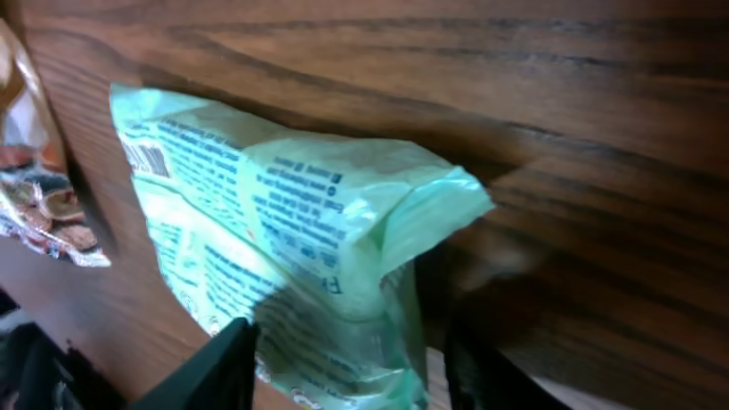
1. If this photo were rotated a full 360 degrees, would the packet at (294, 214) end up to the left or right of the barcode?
right
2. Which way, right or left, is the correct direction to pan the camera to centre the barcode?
left
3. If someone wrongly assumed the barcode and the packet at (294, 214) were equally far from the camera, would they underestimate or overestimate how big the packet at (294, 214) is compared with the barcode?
overestimate
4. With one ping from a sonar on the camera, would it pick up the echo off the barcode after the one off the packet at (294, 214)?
yes
